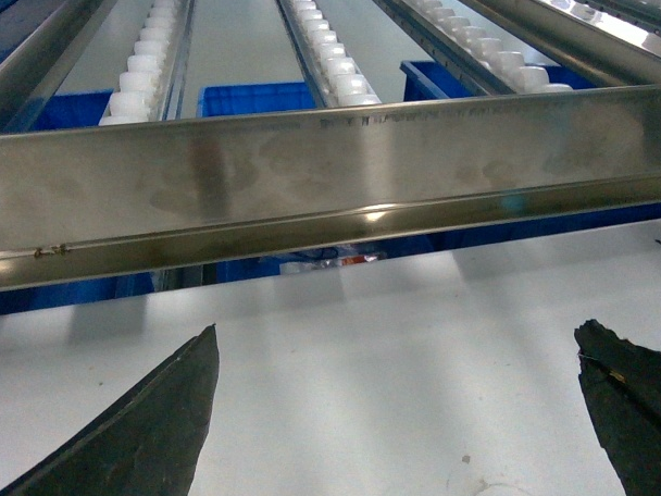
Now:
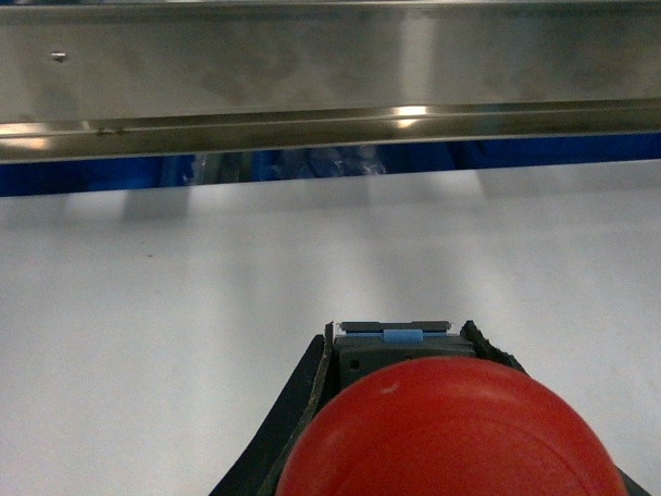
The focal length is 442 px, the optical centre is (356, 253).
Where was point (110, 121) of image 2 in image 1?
[47, 246]
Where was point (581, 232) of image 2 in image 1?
[566, 309]
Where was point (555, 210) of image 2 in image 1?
[536, 288]
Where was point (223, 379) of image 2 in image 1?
out of view
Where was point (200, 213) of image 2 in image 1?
[159, 326]
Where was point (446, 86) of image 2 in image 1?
[416, 183]
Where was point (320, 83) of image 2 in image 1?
[282, 190]
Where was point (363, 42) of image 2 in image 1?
[326, 149]
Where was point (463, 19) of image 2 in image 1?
[429, 119]
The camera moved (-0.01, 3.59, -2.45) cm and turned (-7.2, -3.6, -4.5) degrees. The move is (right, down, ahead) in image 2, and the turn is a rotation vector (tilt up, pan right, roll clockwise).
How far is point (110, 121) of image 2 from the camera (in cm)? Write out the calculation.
Match in image 1: (47, 246)
Lens distortion: small
Without the rotation = (47, 246) rotated by (7.2, 3.6, 4.5) degrees = (87, 169)
Parallax in y = 169 - 121 = 48 px
Pixels from centre = 169 - 253 = -84 px
Depth = (focal length · move down - pixels from centre · move ahead) / parallax = (442 · 3.59 - (-84) · (-2.45)) / 48 = (1586.78 - 205.8) / 48 = 1380.98 / 48 = 28.8 cm
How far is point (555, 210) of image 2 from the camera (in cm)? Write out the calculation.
Match in image 1: (536, 288)
Lens distortion: small
Without the rotation = (536, 288) rotated by (7.2, 3.6, 4.5) degrees = (567, 248)
Parallax in y = 248 - 210 = 38 px
Pixels from centre = 248 - 253 = -5 px
Depth = (focal length · move down - pixels from centre · move ahead) / parallax = (442 · 3.59 - (-5) · (-2.45)) / 38 = (1586.78 - 12.25) / 38 = 1574.53 / 38 = 41.4 cm
